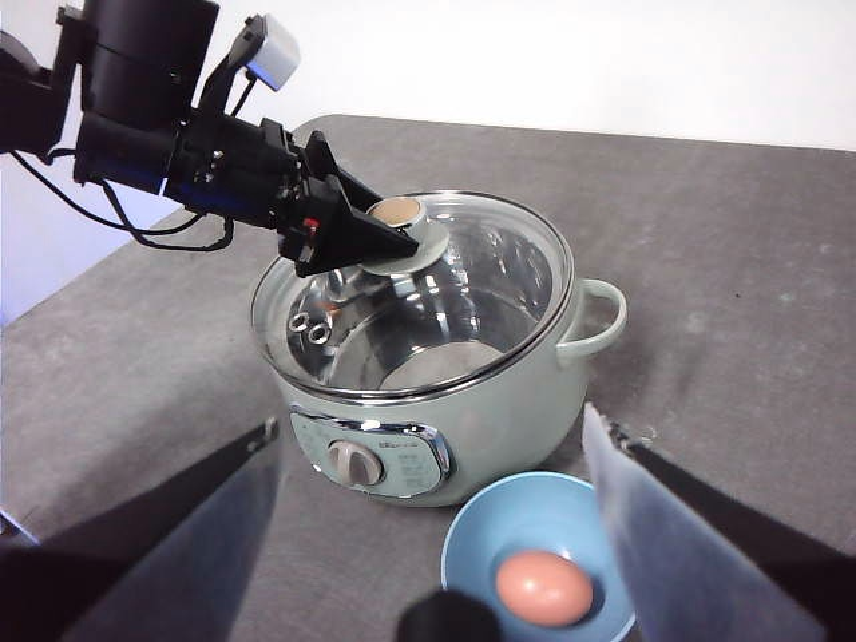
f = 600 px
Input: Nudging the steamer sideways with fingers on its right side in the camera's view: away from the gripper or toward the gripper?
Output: toward the gripper
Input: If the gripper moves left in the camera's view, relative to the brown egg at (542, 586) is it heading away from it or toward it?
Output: away from it
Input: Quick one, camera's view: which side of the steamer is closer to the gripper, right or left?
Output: left
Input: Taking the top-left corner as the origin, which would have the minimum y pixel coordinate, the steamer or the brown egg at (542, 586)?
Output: the steamer
